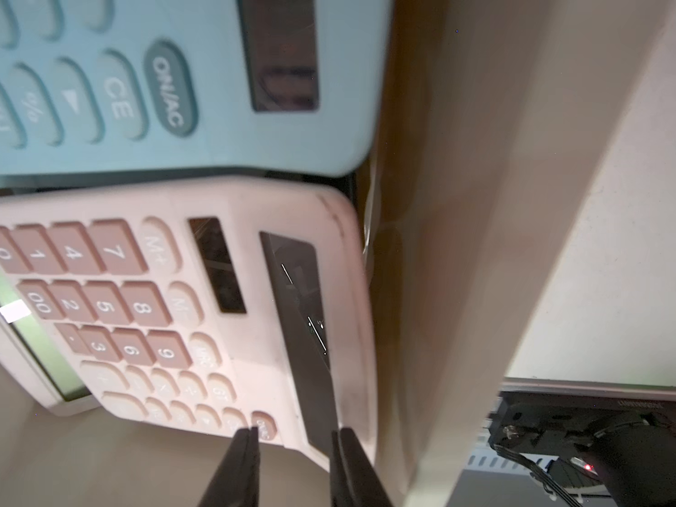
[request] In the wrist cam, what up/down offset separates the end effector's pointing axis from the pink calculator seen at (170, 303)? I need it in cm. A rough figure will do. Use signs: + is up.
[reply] +3
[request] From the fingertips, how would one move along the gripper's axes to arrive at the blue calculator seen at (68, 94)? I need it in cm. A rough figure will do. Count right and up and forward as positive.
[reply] -6, +9, +3
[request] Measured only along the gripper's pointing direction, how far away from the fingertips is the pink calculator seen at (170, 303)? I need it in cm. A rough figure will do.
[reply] 3
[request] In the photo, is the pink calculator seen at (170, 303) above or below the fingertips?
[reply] above
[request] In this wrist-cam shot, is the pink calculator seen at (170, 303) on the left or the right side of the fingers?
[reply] left
